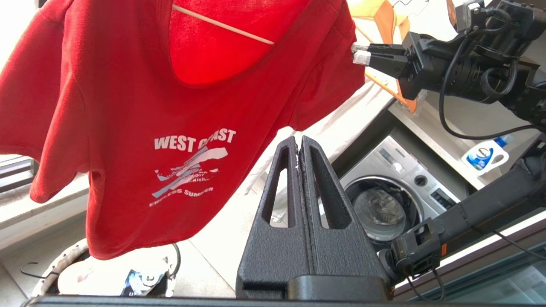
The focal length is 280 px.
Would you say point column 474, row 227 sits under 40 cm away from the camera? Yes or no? No.
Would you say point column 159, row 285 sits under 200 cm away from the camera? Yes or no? Yes.
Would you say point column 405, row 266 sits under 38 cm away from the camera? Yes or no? No.
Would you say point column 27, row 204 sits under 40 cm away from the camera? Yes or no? No.
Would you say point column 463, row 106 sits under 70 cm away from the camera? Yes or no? No.
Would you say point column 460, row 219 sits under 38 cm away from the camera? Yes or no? No.
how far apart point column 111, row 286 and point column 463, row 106 194.5 cm.
